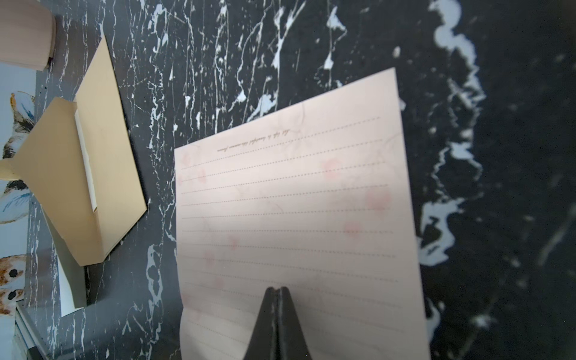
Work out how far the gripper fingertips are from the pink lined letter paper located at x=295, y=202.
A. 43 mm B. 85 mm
A
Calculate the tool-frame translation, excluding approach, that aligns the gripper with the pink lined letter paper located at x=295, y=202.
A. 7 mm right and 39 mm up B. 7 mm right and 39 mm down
A
